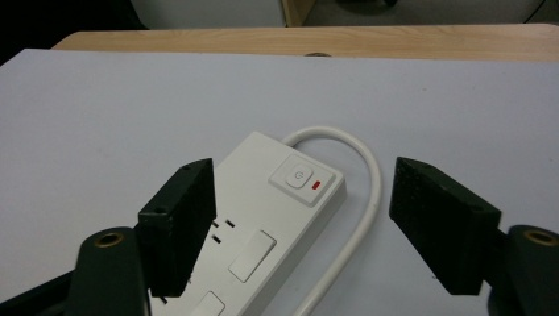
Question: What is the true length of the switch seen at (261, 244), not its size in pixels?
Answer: Roughly 0.028 metres

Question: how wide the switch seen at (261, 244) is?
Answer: Roughly 0.012 metres

